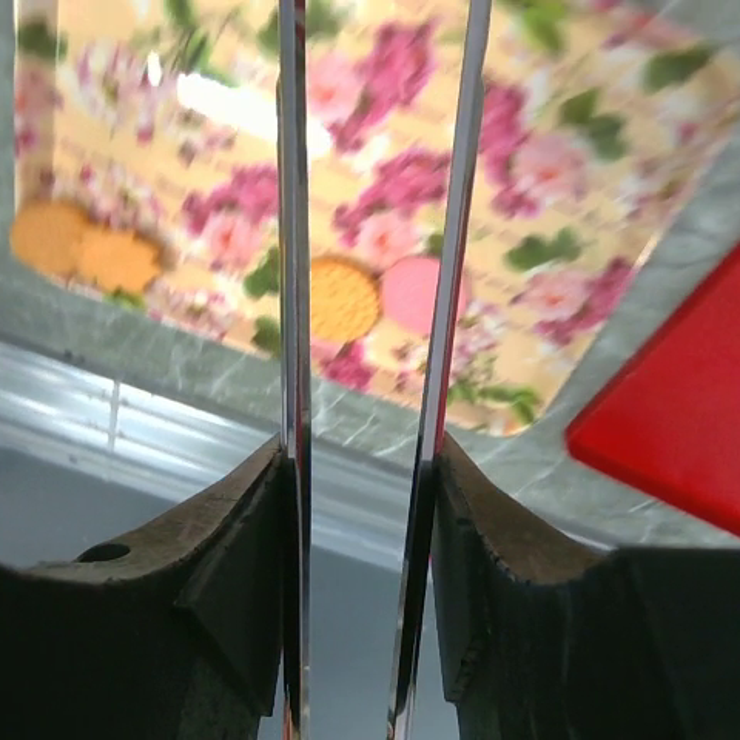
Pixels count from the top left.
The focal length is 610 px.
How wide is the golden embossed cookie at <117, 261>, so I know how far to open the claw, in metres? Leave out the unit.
0.040
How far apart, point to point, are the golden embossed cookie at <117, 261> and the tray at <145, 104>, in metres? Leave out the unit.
0.078
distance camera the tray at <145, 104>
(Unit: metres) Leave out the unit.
0.278
